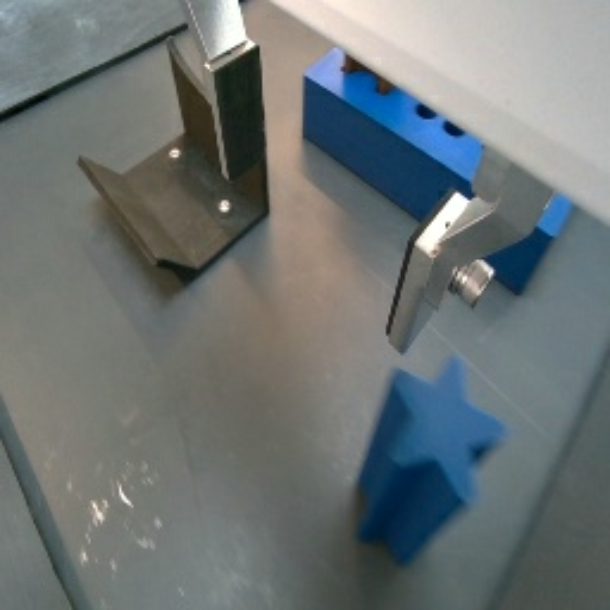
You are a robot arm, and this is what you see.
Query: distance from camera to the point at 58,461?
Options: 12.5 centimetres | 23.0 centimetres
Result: 23.0 centimetres
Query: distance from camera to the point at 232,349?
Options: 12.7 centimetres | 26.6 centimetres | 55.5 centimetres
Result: 26.6 centimetres
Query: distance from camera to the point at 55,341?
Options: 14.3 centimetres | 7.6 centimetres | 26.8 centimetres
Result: 26.8 centimetres
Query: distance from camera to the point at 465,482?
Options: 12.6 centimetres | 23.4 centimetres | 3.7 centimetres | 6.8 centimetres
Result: 12.6 centimetres
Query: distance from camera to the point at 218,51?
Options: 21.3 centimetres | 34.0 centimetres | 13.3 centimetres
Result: 13.3 centimetres
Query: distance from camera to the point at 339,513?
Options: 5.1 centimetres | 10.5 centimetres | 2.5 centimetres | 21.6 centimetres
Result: 21.6 centimetres
